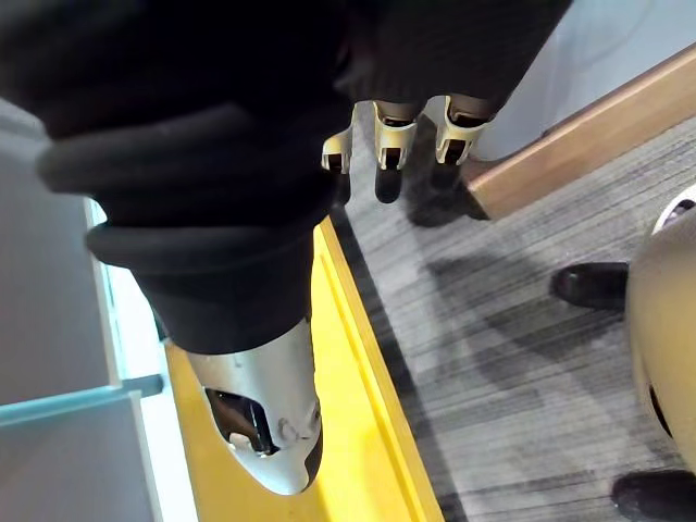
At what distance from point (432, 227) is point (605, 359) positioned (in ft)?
1.14

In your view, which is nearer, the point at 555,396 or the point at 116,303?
the point at 555,396

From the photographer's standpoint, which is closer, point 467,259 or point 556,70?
point 556,70

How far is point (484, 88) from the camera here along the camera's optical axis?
7.5 centimetres

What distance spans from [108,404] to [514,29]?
1132 mm

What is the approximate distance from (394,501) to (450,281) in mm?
373

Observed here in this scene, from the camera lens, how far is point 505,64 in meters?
0.07

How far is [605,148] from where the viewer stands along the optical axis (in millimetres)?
470

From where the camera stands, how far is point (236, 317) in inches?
2.38

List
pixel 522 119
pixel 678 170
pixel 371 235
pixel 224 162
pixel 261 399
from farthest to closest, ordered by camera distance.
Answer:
1. pixel 371 235
2. pixel 678 170
3. pixel 522 119
4. pixel 261 399
5. pixel 224 162

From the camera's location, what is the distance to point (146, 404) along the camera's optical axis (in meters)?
0.97

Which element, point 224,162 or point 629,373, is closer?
point 224,162

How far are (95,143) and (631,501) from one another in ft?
2.34

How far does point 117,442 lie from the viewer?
0.87 meters

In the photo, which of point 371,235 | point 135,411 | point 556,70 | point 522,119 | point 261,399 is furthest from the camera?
point 135,411

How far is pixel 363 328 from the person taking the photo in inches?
20.98

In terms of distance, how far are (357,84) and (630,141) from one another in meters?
0.61

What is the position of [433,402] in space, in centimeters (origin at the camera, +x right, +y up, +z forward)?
(17.9, -24.9, 63.2)

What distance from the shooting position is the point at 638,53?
0.31 meters

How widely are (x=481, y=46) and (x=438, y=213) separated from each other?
61.6cm

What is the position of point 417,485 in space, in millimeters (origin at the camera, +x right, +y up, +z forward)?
(103, -285, 441)

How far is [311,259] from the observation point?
0.07m

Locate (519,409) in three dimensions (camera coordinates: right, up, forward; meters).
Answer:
(0.302, -0.230, 0.556)
